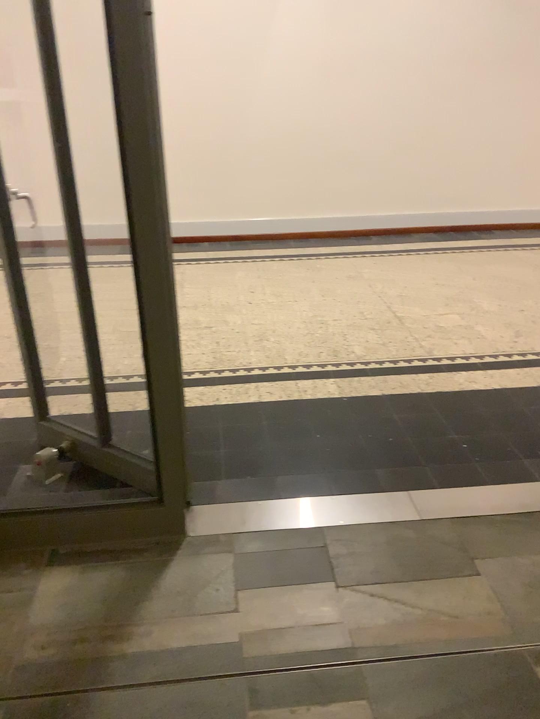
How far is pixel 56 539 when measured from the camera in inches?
77.7

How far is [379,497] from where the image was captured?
2211mm

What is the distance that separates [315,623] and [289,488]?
627 mm

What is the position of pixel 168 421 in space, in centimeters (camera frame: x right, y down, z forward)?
(-32, 23, 193)

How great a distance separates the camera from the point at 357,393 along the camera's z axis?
9.71 feet

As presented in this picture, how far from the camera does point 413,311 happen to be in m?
3.96

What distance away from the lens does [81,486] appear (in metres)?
2.19

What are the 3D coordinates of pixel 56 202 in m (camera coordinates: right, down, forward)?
(-0.56, -0.39, 1.57)

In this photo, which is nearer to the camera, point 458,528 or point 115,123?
point 115,123

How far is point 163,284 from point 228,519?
878mm

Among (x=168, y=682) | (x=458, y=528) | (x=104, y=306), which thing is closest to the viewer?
(x=168, y=682)

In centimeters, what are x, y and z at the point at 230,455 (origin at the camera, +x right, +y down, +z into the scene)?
(-16, 43, 246)

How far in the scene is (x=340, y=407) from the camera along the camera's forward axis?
2834 mm

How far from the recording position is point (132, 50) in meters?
1.43

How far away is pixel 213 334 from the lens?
3.62m

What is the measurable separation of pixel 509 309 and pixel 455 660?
2864mm

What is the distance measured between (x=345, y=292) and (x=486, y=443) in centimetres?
203

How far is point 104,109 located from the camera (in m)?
1.49

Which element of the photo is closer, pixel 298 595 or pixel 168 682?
pixel 168 682

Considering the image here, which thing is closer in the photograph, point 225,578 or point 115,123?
point 115,123

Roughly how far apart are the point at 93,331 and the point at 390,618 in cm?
119

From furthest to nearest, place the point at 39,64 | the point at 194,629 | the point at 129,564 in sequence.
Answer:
1. the point at 129,564
2. the point at 194,629
3. the point at 39,64

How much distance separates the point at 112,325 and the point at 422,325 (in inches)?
78.3
